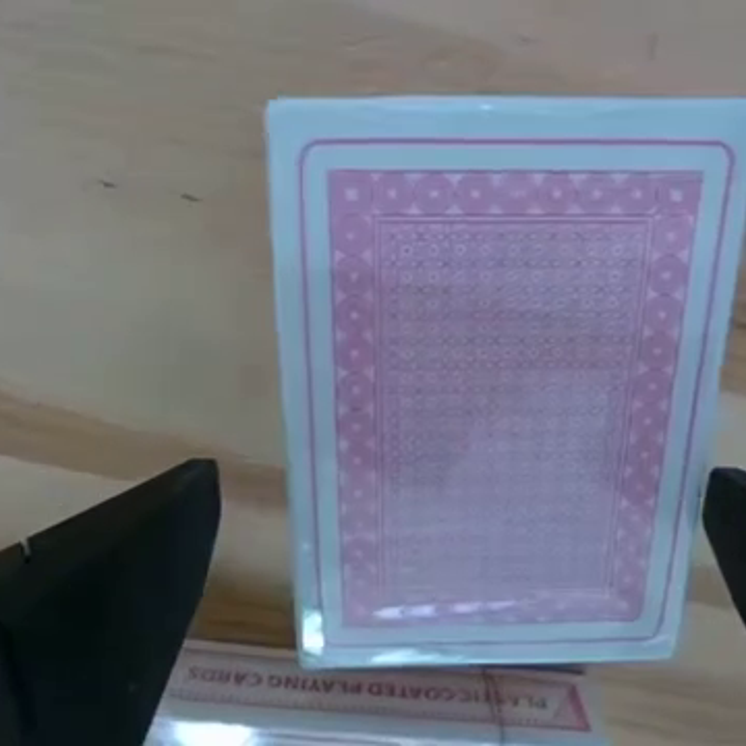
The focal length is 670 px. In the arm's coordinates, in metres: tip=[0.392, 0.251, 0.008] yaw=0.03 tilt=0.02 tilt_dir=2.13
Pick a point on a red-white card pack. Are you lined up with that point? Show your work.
Red-white card pack: at (510, 374)
Where the gripper would land: (468, 490)
Offset right in the picture ≈ 0.005 m
Offset up in the picture ≈ 0.022 m
Picture right, in the arm's axes = (cos(yaw), sin(yaw)) = (cos(0.03), sin(0.03)) = (1.000, 0.030)
Picture up, in the arm's axes = (-sin(yaw), cos(yaw)) = (-0.030, 1.000)
Move = offset right × picture right + offset up × picture up = 0.005 × (1.000, 0.030) + 0.022 × (-0.030, 1.000) = (0.004, 0.022) m
New position = tip + move = (0.392, 0.251) + (0.004, 0.022) = (0.396, 0.273) m
Length of the move = √(0.004² + 0.022²) = 0.022 m
Lined up (within 0.02 m)? 0.022 ≥ 0.02, so no
